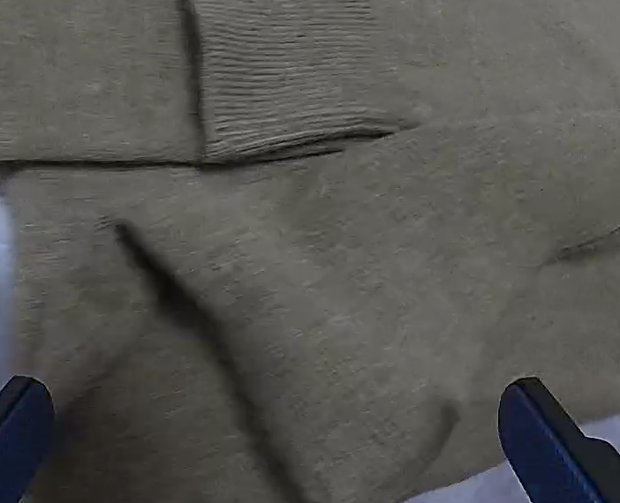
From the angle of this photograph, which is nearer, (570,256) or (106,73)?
(106,73)

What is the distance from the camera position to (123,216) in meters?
0.15

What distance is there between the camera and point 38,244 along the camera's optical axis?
0.15 m

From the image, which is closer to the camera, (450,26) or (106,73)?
(106,73)

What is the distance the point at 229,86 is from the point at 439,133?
7.8cm

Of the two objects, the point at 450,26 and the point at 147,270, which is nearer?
the point at 147,270

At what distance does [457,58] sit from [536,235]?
0.270ft

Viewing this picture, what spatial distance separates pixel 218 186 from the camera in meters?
0.17

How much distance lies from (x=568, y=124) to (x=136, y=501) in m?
0.21

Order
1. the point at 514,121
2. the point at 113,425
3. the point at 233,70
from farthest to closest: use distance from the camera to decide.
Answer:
the point at 514,121 → the point at 233,70 → the point at 113,425

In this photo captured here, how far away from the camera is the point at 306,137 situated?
0.18m

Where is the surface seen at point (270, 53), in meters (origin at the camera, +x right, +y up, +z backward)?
(-0.013, 0.069, -0.181)

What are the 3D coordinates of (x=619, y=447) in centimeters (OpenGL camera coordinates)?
(15.3, -9.8, -22.7)

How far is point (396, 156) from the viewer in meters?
0.19

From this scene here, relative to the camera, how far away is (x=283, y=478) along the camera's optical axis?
0.528 feet

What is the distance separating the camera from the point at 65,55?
0.15 m

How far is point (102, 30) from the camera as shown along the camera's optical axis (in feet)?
0.52

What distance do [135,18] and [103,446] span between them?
0.446 ft

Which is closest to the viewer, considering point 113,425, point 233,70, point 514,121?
point 113,425

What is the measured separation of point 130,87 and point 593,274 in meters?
0.21

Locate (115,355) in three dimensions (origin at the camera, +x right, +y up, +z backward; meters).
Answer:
(-0.056, -0.030, -0.149)

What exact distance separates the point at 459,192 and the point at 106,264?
12.3cm

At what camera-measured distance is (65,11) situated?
0.501ft
